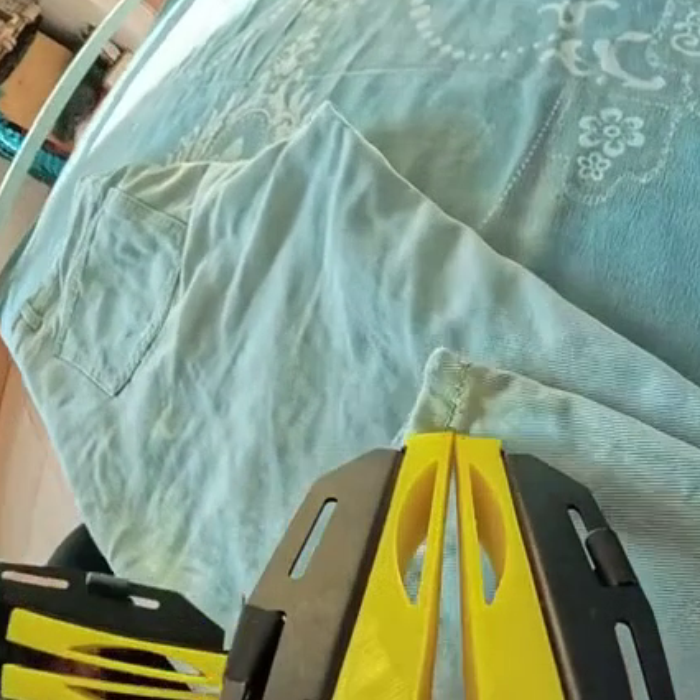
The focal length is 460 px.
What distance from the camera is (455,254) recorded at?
0.32 m

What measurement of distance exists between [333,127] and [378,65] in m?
0.16

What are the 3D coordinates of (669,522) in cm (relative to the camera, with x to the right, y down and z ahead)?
(15.7, 8.1, 18.0)

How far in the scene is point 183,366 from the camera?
48.6 centimetres

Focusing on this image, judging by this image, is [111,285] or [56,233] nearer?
[111,285]

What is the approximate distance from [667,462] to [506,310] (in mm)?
135

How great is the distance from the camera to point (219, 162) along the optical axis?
62.6 cm

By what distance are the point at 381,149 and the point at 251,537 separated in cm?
37.5

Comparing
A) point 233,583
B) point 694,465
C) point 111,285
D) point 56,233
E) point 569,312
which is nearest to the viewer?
point 694,465

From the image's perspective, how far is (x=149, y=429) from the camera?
1.606 ft

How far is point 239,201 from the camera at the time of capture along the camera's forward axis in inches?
19.58

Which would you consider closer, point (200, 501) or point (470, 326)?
point (470, 326)

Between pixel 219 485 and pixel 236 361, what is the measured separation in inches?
4.51

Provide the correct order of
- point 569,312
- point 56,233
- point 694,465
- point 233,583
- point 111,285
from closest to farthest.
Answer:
point 694,465
point 569,312
point 233,583
point 111,285
point 56,233

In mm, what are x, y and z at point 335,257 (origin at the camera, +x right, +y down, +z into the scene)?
(-14, -77, 393)

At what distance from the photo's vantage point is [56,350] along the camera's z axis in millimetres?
687

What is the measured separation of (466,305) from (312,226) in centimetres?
18.7

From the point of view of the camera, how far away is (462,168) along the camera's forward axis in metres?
0.38

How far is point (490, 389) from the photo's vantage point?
257mm

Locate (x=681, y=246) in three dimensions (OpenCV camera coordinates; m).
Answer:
(0.211, -0.080, 0.254)

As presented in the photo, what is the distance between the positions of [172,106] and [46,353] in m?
0.49

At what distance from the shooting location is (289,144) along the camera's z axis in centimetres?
45.5
